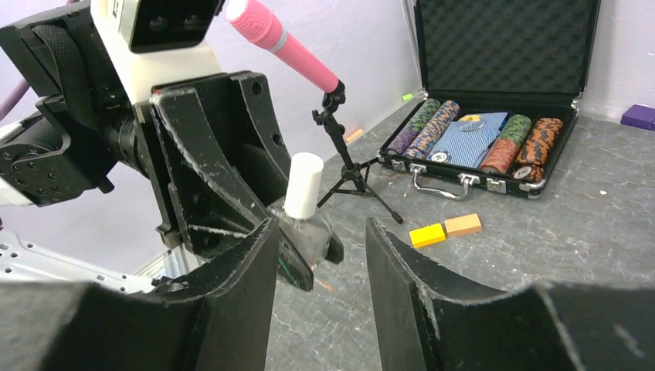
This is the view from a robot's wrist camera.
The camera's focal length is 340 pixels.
If this camera image were flipped horizontally once, which side of the yellow block at x=426, y=236 would the pink microphone be on: left or right?
Right.

To push the yellow block at x=426, y=236 off the farther of the photo's left and right edges, which side of it do I poke, right or left?
Right.

In a depth map where nearer surfaces are rendered brighter, which of the pink microphone or the white cap at x=306, y=173 would appear darker?
The pink microphone.

As the wrist camera sees it, which direction, left or right, brings the gripper toward contact with the pink microphone?
Left.

